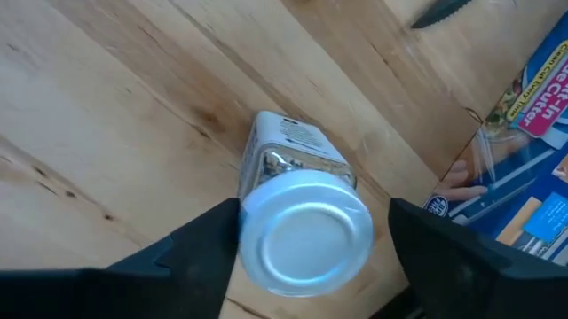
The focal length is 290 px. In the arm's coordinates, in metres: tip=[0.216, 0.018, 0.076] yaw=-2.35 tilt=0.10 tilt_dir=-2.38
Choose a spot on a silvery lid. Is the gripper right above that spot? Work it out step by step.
Silvery lid: pixel (306, 235)
Where the gripper would land: (317, 210)
Offset right in the picture ≈ -0.006 m
Offset up in the picture ≈ 0.001 m
Picture right, in the arm's axes = (cos(yaw), sin(yaw)) = (cos(-2.35), sin(-2.35)) = (-0.703, -0.711)
Picture up, in the arm's axes = (-sin(yaw), cos(yaw)) = (0.711, -0.703)
Move = offset right × picture right + offset up × picture up = -0.006 × (-0.703, -0.711) + 0.001 × (0.711, -0.703) = (0.005, 0.004) m
Goal = tip + move = (0.216, 0.018) + (0.005, 0.004) = (0.221, 0.022) m
Length of the move = √(0.005² + 0.004²) = 0.006 m
Lined up (within 0.02 m)? 0.006 < 0.02, so yes
